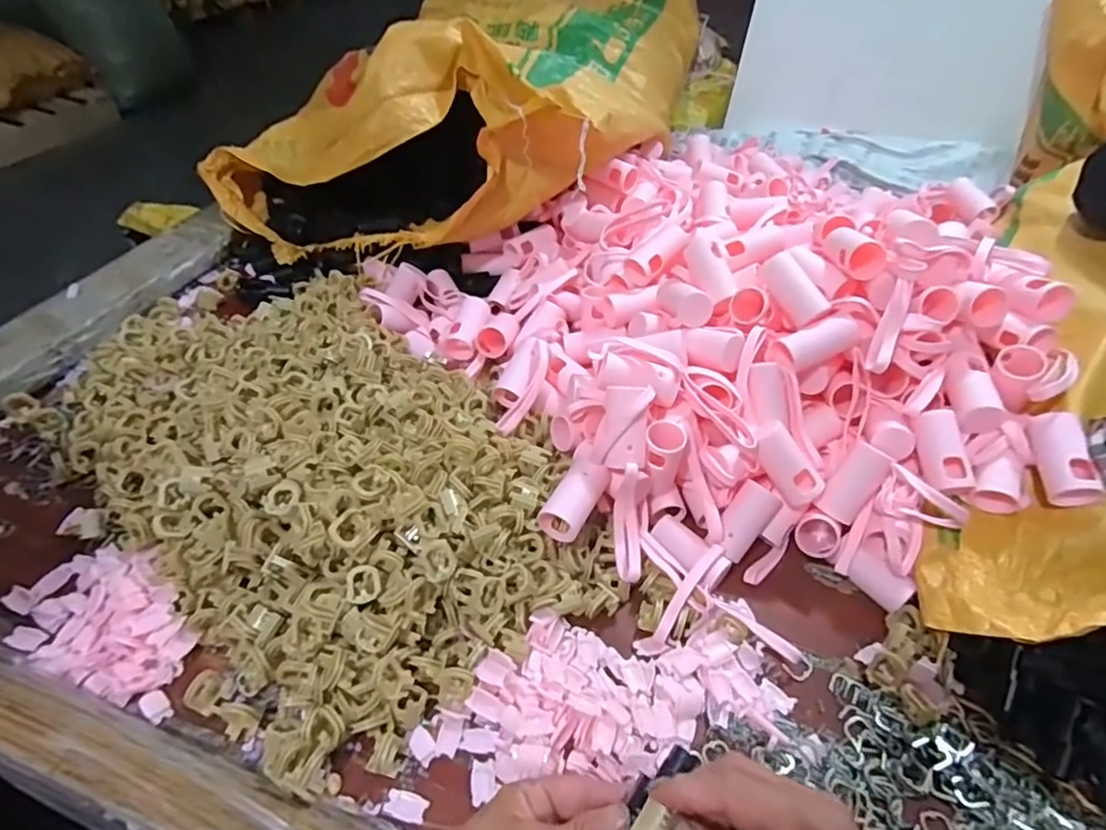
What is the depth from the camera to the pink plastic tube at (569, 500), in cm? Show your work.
Edge pixels: (596, 463), (550, 537)
True size across the line of sight ≈ 6.6 cm
Size in pixels = √((596 - 550)² + (537 - 463)²) = 87 px
Focal length ≈ 610 px
Depth = focal length × true size / size in pixels = 610 × 6.6 / 87 = 46.3 cm
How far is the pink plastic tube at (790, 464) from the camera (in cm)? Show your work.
Edge pixels: (758, 427), (812, 502)
True size across the line of sight ≈ 7.0 cm
Size in pixels = √((812 - 758)² + (502 - 427)²) = 92 px
Depth = focal length × true size / size in pixels = 610 × 7.0 / 92 = 46.4 cm
